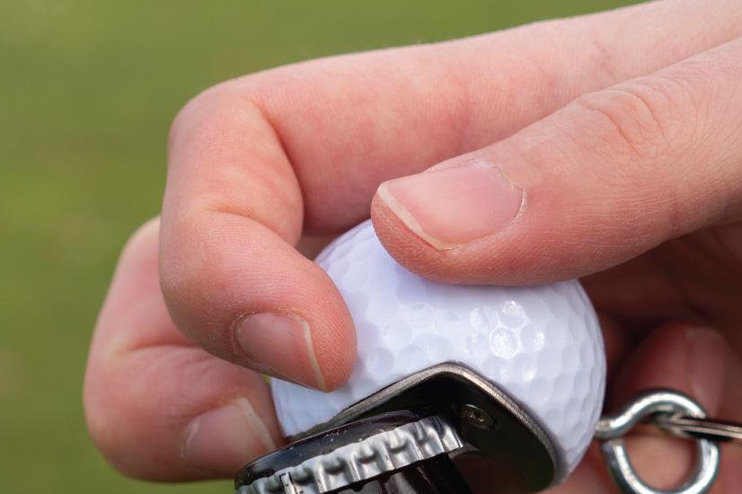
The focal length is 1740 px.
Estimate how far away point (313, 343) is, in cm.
22.7
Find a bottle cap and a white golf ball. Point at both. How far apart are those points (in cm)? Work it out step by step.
Bottle cap: at (341, 461), depth ~ 21.3 cm
White golf ball: at (463, 334), depth ~ 22.9 cm
Gap across the image ~ 2.3 cm
Depth gap = 22.9 - 21.3 = 1.6 cm
Total distance = sqrt(gap across the image**2 + depth gap**2) = sqrt(2.3**2 + 1.6**2) = 2.8 cm
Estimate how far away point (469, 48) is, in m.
0.297
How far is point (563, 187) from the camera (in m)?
0.242
